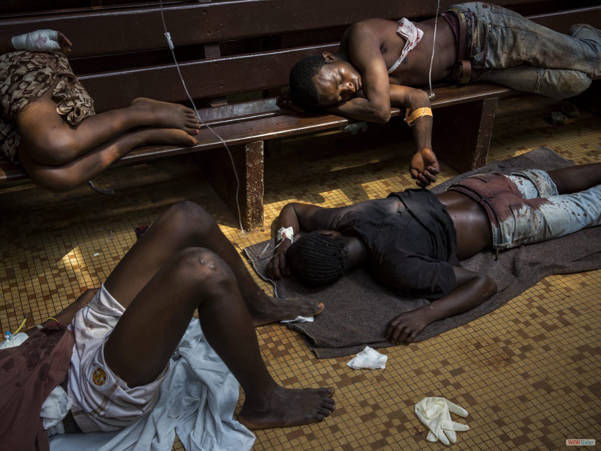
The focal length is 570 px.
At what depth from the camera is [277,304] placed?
8.52 ft

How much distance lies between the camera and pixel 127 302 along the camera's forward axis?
1962 mm

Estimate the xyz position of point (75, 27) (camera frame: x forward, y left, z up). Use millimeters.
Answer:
(3166, 1258, 1105)

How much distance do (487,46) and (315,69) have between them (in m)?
1.27

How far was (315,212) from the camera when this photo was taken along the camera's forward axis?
3062 millimetres

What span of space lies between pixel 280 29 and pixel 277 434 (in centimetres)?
259

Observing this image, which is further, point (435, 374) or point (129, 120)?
point (129, 120)

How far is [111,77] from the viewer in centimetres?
331

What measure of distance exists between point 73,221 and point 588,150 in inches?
139

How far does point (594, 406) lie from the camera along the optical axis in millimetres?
2240

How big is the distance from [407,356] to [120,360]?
1282 millimetres

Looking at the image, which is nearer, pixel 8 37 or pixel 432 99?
pixel 8 37

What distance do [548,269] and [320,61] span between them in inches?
67.4

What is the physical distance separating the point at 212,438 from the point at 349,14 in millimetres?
2950

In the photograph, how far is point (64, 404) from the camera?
178 cm

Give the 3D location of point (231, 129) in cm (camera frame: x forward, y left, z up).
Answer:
(320, 39, 54)

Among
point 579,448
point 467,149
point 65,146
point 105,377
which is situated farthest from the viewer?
point 467,149

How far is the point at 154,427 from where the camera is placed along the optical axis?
2.08 metres

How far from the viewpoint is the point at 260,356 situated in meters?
1.98

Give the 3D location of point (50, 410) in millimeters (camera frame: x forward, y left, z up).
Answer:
(1746, 771, -571)

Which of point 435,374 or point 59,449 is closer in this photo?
point 59,449

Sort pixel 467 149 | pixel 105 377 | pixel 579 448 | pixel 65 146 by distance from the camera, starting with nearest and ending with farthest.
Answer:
pixel 105 377 < pixel 579 448 < pixel 65 146 < pixel 467 149

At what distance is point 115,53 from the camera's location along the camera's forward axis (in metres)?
3.41
